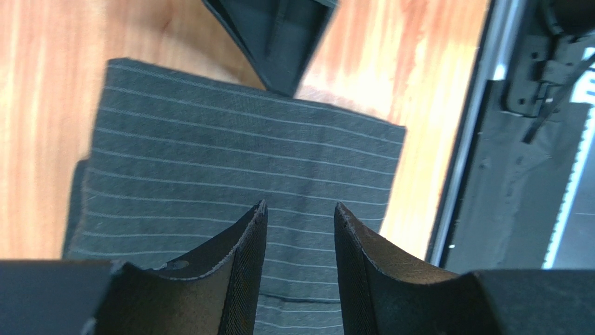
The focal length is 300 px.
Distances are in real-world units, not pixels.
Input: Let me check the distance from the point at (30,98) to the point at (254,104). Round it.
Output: About 15 centimetres
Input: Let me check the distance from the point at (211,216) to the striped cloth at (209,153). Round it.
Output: About 5 centimetres
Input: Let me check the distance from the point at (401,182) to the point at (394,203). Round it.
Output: About 2 centimetres
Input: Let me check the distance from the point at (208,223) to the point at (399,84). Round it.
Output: About 19 centimetres
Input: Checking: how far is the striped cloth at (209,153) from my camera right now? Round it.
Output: About 21 centimetres
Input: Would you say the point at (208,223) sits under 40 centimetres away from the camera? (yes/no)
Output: Yes
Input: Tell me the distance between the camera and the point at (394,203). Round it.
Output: About 27 centimetres
